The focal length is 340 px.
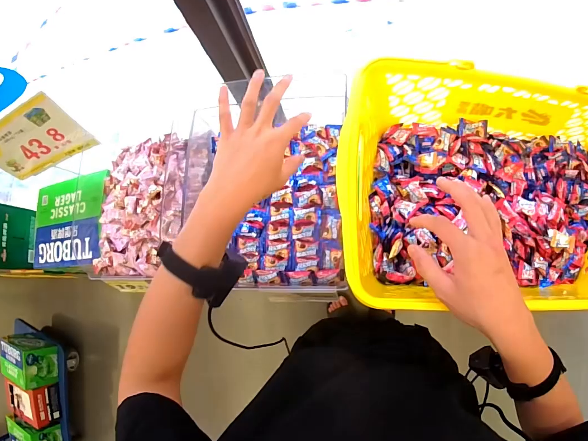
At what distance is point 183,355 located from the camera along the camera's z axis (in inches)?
14.21

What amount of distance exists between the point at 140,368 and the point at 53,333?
2292mm

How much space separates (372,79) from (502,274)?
280 millimetres

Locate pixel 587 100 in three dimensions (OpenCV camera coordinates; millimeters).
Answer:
(396, -186, 327)

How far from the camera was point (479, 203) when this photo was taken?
30.4 centimetres

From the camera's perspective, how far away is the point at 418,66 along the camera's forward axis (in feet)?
1.261

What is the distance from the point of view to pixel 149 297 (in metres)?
0.341

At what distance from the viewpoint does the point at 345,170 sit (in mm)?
366

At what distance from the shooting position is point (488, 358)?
12.95 inches

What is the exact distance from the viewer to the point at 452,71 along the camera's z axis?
0.374m

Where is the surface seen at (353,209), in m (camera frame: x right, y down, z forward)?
(0.063, -0.012, 0.359)

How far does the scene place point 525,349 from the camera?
259mm

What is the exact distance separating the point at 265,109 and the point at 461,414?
0.391m

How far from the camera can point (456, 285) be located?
0.946ft

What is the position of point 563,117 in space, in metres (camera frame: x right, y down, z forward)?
(0.405, -0.176, 0.393)
